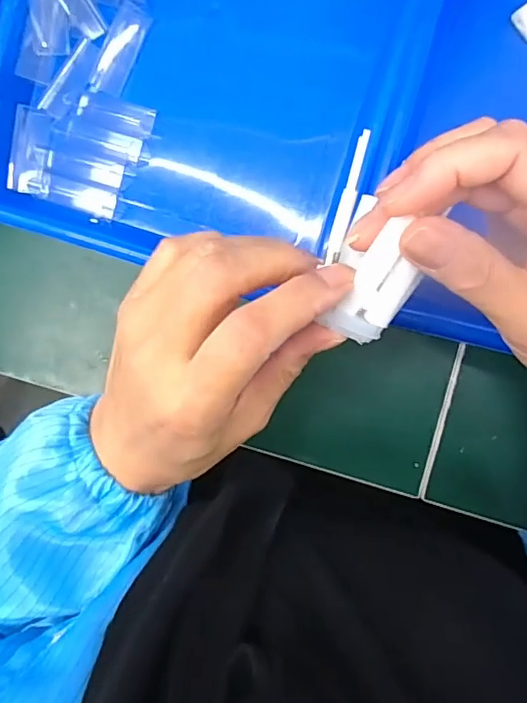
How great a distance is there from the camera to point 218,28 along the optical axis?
0.314 m

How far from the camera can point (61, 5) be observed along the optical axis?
1.003 feet

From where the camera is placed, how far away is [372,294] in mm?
200

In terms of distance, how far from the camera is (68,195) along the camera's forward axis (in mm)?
337

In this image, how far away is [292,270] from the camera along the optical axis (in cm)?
19.6

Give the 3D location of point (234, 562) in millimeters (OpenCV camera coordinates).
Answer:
(-11, 81, 213)

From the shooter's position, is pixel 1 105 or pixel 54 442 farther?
pixel 1 105

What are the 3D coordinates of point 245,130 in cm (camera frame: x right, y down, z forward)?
(-1.2, -14.2, 32.2)

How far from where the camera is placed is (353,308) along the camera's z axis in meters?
0.200

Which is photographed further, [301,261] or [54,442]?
[54,442]

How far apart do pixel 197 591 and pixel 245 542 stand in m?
0.030

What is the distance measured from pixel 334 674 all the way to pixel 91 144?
0.314m

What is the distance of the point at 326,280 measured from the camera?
18.7cm

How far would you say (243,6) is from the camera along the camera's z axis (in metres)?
0.309

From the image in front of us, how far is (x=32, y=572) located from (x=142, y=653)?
0.312ft

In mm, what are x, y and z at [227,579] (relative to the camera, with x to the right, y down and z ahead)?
(-13, 84, 207)

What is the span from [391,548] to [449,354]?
0.129 metres

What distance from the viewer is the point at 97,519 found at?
252 mm

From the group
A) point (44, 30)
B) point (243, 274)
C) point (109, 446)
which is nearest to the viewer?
point (243, 274)

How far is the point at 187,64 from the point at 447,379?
0.259 m

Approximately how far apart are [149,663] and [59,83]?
31.9cm

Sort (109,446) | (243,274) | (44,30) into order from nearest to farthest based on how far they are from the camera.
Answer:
(243,274) → (109,446) → (44,30)

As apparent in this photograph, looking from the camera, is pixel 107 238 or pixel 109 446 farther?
pixel 107 238
